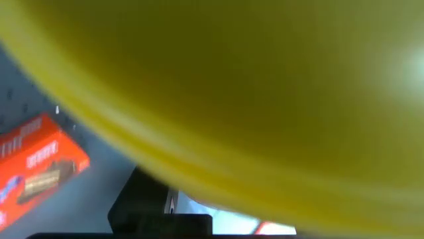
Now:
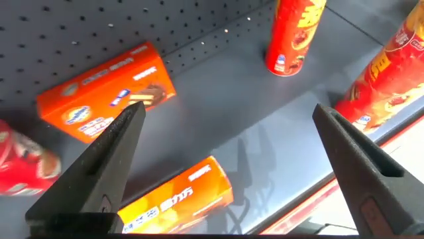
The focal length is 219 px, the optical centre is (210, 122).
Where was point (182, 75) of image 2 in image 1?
[95, 136]
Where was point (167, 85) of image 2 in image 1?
[77, 155]
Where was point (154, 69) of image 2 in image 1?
[55, 143]
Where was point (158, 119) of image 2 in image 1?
[70, 196]
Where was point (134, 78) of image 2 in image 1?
[27, 160]
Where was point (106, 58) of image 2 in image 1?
out of view
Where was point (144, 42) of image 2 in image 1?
[38, 114]
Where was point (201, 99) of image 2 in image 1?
[122, 161]
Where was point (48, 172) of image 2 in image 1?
out of view
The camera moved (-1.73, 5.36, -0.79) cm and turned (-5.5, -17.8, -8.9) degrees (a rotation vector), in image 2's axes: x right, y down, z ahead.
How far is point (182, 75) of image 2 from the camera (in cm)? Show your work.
Match in image 1: (95, 136)
Lens distortion: small
Without the rotation = (95, 136) rotated by (5.5, 17.8, 8.9) degrees = (172, 103)
Disparity in y = 103 - 75 = 28 px
Pixels from centre = 103 - 122 = -19 px
Depth = (focal length * move down - pixels from centre * move ahead) / disparity = (219 * 5.36 - (-19) * (-0.79)) / 28 = (1173.84 - 15.01) / 28 = 1158.83 / 28 = 41.4 cm
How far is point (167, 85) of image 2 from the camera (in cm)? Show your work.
Match in image 1: (77, 155)
Lens distortion: small
Without the rotation = (77, 155) rotated by (5.5, 17.8, 8.9) degrees = (156, 118)
Disparity in y = 118 - 85 = 33 px
Pixels from centre = 118 - 122 = -4 px
Depth = (focal length * move down - pixels from centre * move ahead) / disparity = (219 * 5.36 - (-4) * (-0.79)) / 33 = (1173.84 - 3.16) / 33 = 1170.68 / 33 = 35.5 cm
